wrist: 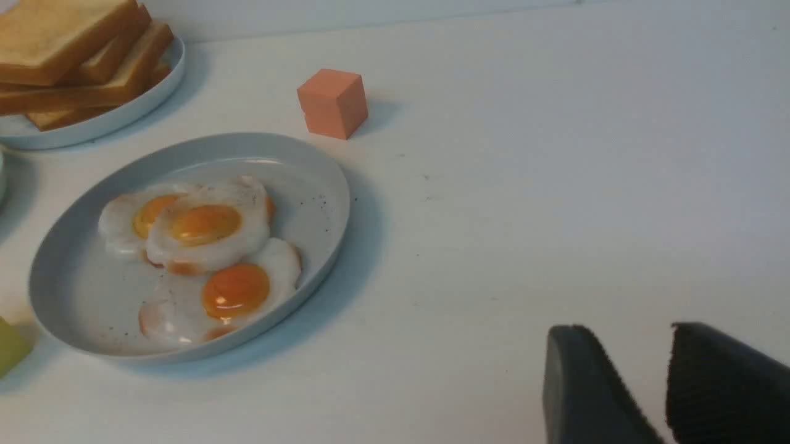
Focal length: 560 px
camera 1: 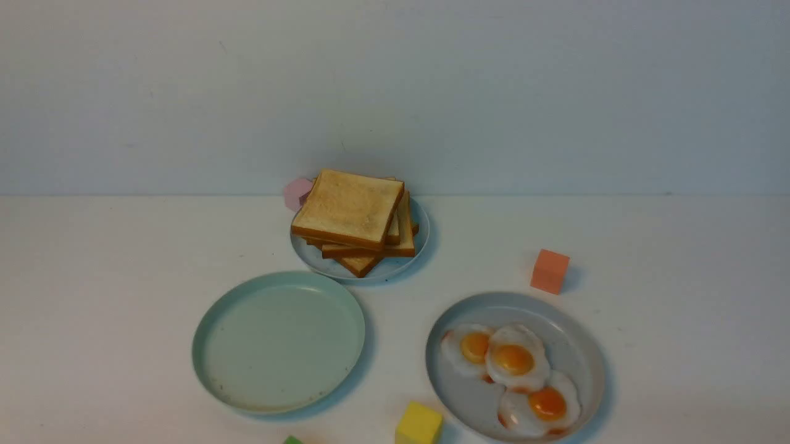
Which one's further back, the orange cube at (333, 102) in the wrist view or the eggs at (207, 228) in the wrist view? the orange cube
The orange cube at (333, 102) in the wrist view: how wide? 0.048 m
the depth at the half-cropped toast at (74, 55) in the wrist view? 0.431 m
